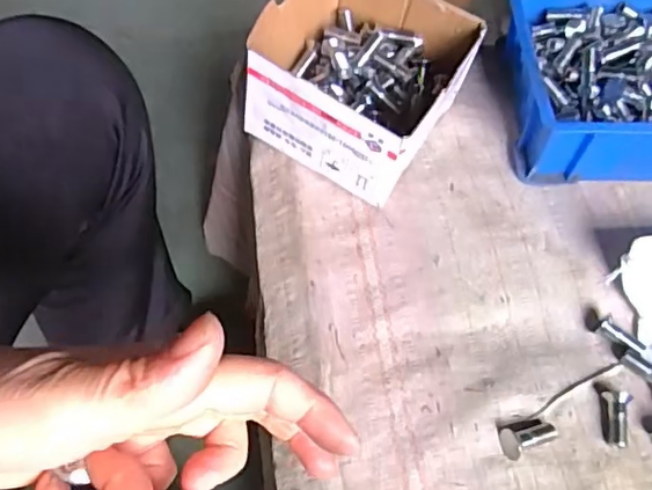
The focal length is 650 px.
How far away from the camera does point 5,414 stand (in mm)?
181

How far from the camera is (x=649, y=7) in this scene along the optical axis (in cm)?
55.9

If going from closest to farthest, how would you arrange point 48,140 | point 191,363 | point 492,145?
point 191,363
point 48,140
point 492,145

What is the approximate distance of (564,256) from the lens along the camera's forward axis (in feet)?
1.62

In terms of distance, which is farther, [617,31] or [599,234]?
[617,31]

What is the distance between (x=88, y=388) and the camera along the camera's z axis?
17.9cm

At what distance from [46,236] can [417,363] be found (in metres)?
0.25

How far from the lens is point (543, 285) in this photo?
19.01 inches

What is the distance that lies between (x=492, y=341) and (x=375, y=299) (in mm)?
88

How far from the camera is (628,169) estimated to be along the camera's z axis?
20.81 inches

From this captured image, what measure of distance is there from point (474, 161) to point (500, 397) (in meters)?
0.20

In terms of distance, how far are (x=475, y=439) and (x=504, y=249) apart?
0.15m

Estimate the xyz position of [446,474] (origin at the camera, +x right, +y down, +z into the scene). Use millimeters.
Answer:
(75, 143, 397)

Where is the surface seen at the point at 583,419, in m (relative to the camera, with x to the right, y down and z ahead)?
(0.173, 0.118, 0.428)

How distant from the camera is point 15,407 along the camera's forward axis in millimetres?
180

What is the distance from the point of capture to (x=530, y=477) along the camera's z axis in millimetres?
404

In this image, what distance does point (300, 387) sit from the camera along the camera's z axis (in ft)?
0.74

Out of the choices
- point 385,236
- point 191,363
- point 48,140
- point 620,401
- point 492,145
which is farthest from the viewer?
point 492,145

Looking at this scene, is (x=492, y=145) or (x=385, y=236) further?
(x=492, y=145)

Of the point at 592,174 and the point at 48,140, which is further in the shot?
the point at 592,174

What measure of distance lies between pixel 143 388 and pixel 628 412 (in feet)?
1.23

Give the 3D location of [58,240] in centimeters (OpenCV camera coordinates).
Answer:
(-16.2, -0.2, 39.5)

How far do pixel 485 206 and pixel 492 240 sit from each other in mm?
30
